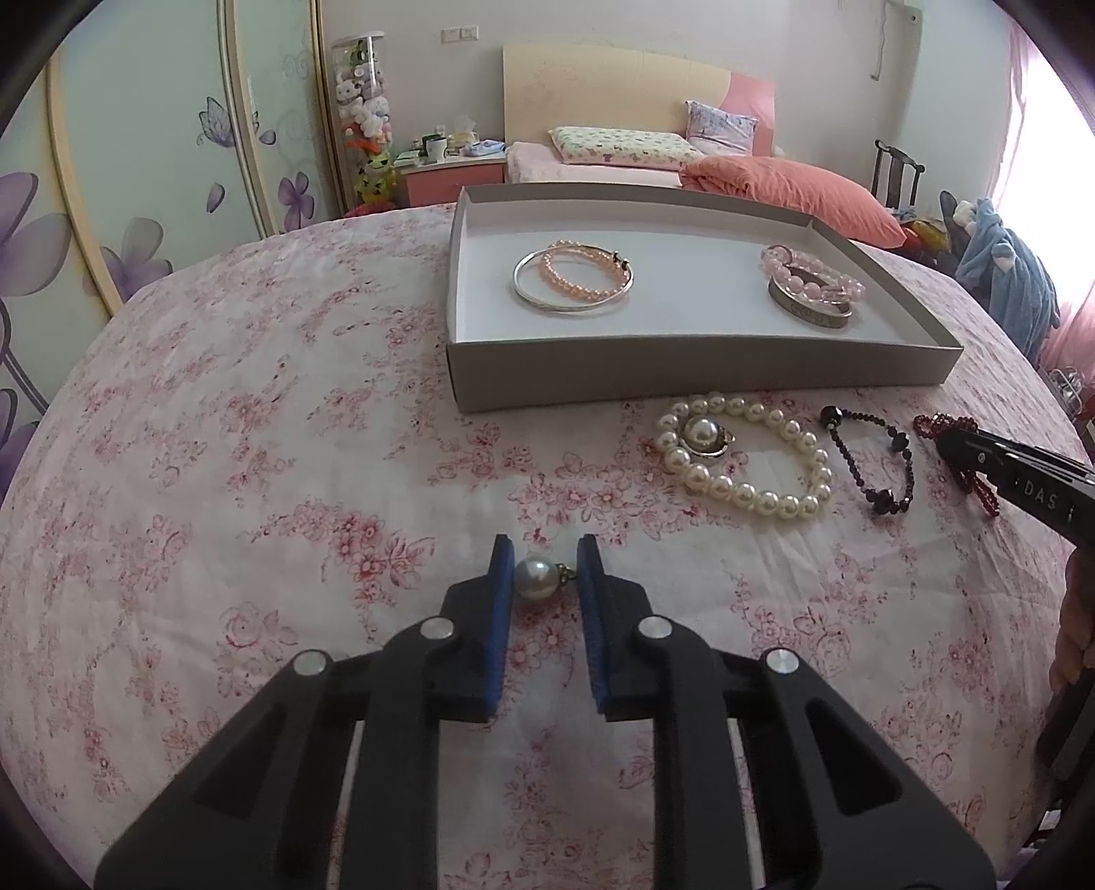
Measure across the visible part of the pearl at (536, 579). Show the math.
Physical span ≈ 1.3 cm
Edge pixels: (536, 556), (536, 602)
Apparent span = 602 - 556 = 46 px
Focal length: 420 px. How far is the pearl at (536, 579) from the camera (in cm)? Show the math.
Distance = focal length × physical span / apparent span = 420 × 1.3 / 46 = 11.9 cm
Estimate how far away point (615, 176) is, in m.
1.342
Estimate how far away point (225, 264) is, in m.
0.296
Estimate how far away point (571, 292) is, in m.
0.224
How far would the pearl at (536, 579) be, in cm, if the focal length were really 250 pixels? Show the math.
Distance = focal length × physical span / apparent span = 250 × 1.3 / 46 = 7.1 cm
